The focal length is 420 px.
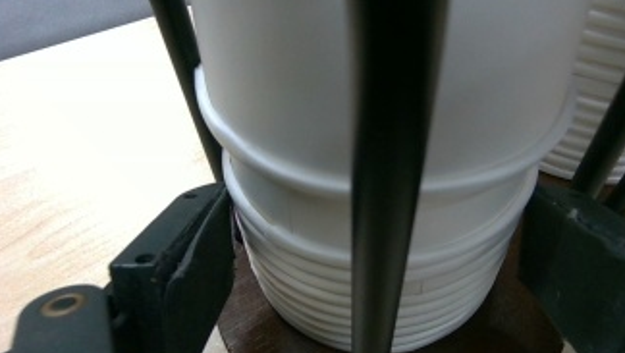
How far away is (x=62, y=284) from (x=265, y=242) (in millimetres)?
100

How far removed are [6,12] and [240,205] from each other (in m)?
2.40

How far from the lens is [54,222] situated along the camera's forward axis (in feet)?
0.52

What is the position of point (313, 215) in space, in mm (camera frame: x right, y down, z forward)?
(0, 6, 62)

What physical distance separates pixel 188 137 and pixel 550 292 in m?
0.15

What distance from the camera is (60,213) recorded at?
0.16 m

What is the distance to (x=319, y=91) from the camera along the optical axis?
0.05 meters

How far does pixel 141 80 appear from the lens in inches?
8.71

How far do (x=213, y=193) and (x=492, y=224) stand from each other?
0.177 feet

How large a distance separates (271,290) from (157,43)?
20.2cm

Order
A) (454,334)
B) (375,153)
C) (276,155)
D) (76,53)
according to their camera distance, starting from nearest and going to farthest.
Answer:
(375,153), (276,155), (454,334), (76,53)

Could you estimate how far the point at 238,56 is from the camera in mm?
52

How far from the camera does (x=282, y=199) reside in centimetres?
6.4

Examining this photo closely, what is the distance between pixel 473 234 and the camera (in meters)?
0.07

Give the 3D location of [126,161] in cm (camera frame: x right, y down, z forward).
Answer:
(-7.7, -0.6, 17.9)

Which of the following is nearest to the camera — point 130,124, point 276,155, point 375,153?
point 375,153

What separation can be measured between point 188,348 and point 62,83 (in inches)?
7.86

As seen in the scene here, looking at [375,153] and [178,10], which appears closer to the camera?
[375,153]

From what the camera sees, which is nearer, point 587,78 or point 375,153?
point 375,153

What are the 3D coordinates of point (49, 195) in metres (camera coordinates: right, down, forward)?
(-0.102, 0.008, 0.169)

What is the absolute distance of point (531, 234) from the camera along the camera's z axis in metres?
0.08

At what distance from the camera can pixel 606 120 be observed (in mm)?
74

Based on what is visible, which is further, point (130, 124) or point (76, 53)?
point (76, 53)
